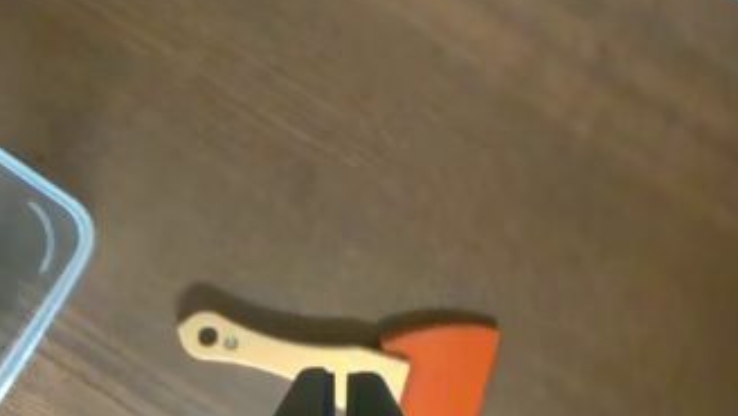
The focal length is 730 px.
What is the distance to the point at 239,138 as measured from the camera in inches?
16.40

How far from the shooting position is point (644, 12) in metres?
0.488

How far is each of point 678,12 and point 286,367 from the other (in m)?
0.348

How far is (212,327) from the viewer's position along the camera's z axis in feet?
1.348

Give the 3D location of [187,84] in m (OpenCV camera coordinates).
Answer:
(-0.104, -0.071, 0.409)

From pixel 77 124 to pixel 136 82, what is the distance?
0.130 ft

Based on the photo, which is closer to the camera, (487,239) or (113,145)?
(113,145)

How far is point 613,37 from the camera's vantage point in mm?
481

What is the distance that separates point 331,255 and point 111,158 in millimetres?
136

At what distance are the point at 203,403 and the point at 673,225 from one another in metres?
0.316

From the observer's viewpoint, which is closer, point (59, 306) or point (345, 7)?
point (59, 306)

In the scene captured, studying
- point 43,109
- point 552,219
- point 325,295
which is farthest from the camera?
point 552,219

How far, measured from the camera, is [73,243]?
15.44 inches

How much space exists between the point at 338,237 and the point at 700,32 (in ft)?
0.946

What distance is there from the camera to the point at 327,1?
1.414ft

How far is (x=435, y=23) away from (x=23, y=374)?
30.8cm

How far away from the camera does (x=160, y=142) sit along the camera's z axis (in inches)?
15.94

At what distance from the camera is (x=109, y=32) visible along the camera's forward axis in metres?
0.398

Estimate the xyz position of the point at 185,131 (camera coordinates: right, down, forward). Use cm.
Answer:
(-10.4, -4.4, 40.9)

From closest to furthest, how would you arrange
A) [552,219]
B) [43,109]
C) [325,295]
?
[43,109]
[325,295]
[552,219]

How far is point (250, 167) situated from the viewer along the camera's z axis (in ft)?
1.371

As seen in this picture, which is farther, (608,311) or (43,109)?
(608,311)

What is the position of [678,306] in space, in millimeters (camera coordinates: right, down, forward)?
(199, 63, 489)
